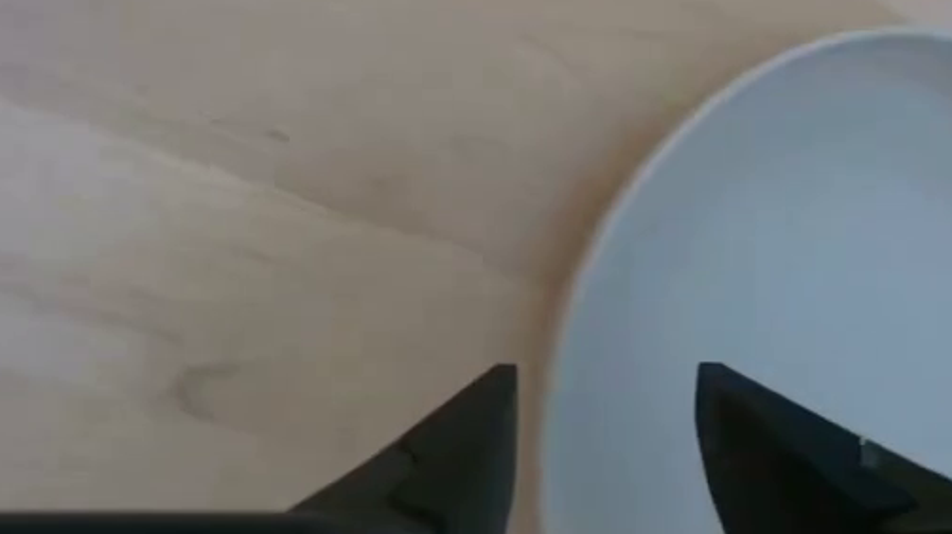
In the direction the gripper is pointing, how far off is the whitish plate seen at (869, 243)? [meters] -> 0.060 m ahead.
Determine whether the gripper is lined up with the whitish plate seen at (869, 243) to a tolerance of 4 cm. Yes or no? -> no
